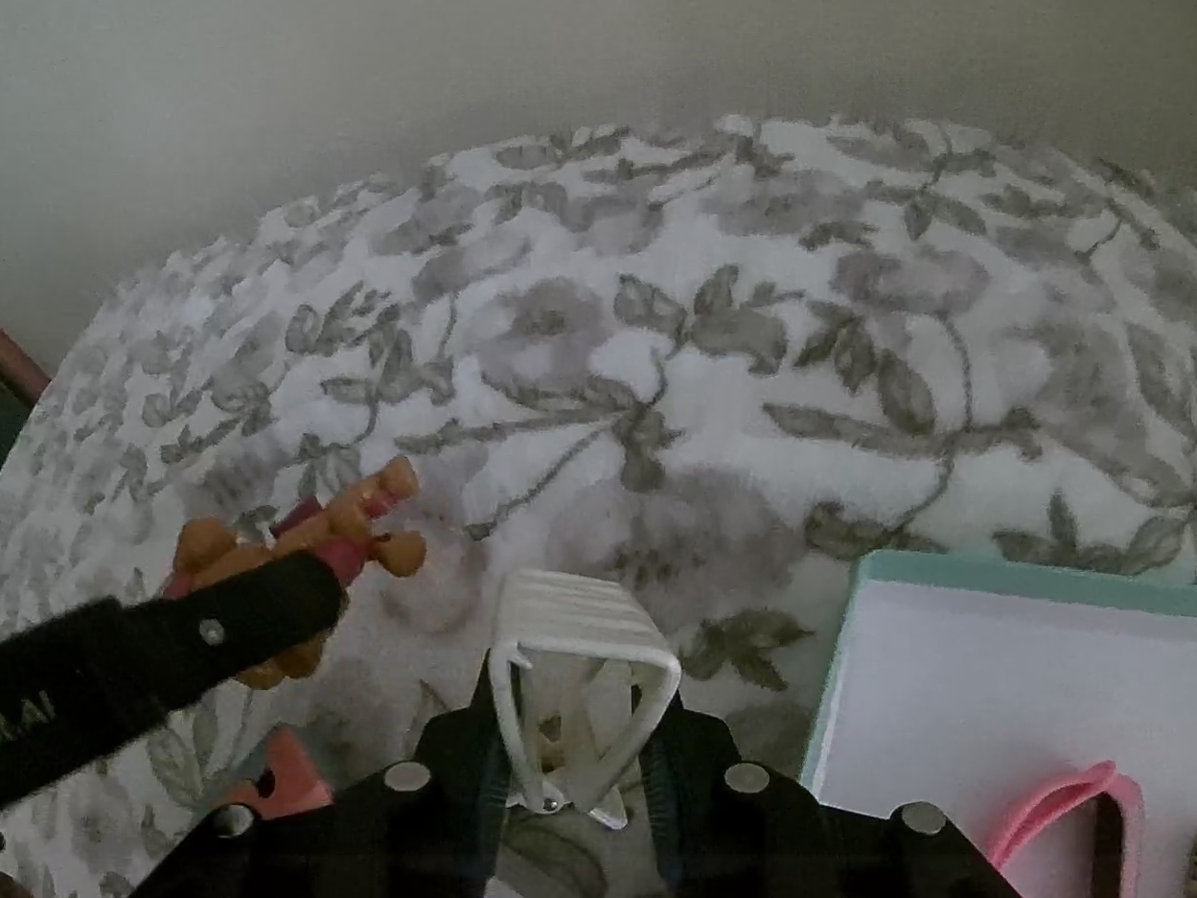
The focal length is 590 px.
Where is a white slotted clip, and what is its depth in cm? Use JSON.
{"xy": [549, 611], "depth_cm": 10.9}
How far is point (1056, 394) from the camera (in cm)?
15.0
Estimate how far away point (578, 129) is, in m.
0.326
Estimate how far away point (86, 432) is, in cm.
38.4
